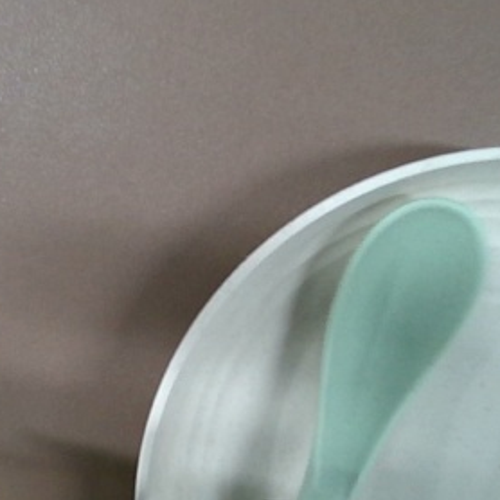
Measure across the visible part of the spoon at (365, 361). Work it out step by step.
True span ≈ 8.4 cm
Edge pixels: (307, 466), (454, 204)
Apparent span = sqrt((454 - 307)^2 + (466 - 204)^2) = 300 px
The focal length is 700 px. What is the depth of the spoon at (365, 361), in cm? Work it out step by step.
Distance = focal length * true span / apparent span = 700 * 8.4 / 300 = 19.6 cm
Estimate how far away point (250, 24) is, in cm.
19.8
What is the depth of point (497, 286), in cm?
20.8
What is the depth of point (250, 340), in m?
0.21
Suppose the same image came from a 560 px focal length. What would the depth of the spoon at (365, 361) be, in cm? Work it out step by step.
Distance = focal length * true span / apparent span = 560 * 8.4 / 300 = 15.7 cm
